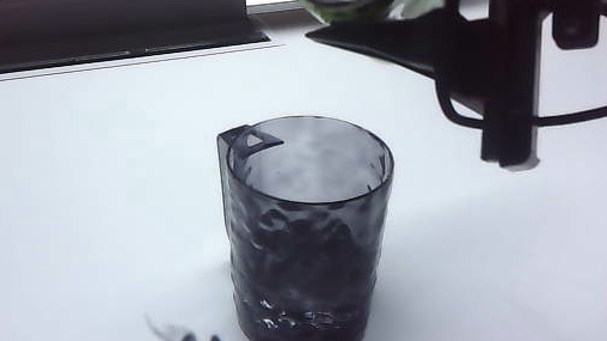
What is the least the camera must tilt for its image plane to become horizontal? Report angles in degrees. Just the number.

56

